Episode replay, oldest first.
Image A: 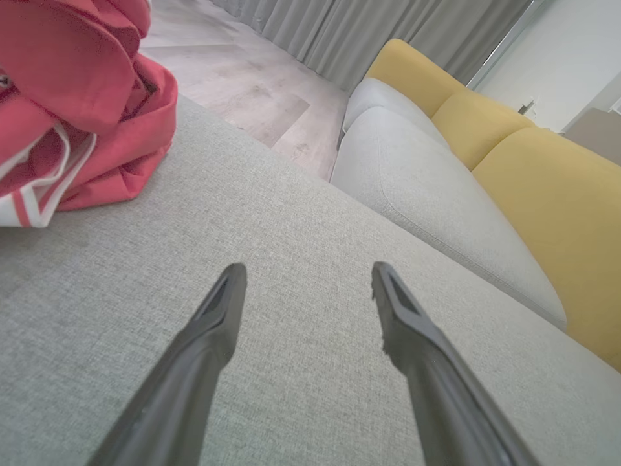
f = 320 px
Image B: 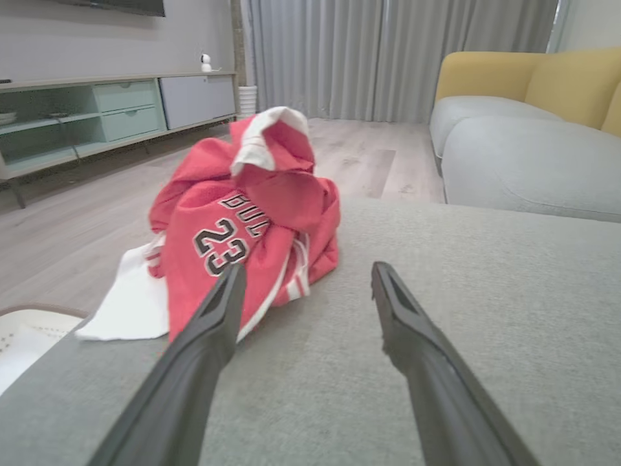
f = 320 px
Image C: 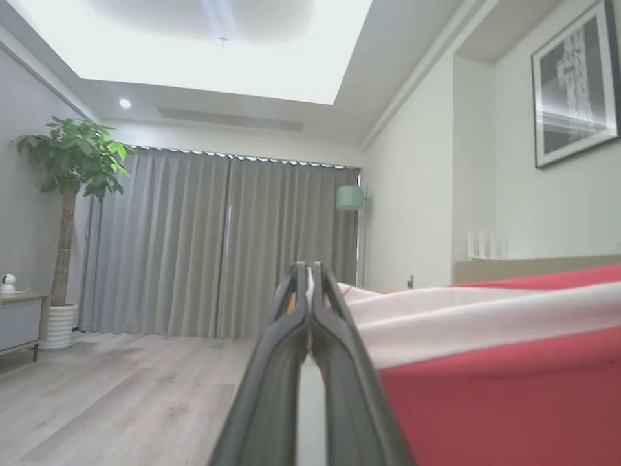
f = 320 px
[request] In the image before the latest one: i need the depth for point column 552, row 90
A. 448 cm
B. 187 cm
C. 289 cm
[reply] B
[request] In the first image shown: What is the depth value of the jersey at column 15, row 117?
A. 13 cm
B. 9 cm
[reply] A
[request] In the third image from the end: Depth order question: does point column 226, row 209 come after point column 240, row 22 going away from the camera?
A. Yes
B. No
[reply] B
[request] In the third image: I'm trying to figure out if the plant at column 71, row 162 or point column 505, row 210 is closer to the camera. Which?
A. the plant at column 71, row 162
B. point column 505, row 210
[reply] B
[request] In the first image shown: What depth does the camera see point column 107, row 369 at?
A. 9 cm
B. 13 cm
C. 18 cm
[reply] B
